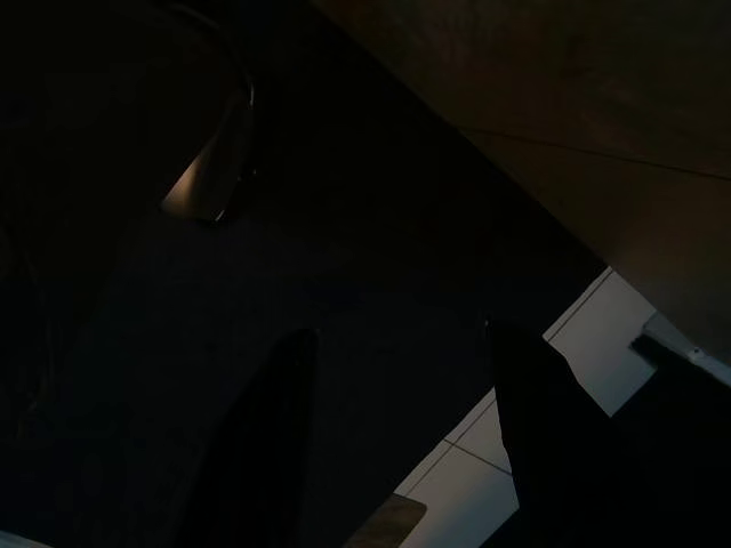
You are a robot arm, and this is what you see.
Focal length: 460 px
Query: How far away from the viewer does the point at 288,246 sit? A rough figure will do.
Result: approx. 59 cm
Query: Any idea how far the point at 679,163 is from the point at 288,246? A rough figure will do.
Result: approx. 44 cm
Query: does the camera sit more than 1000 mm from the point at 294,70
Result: no
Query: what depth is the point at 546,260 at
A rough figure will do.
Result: approx. 65 cm
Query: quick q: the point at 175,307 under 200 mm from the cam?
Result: no
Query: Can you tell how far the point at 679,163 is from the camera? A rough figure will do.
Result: approx. 22 cm
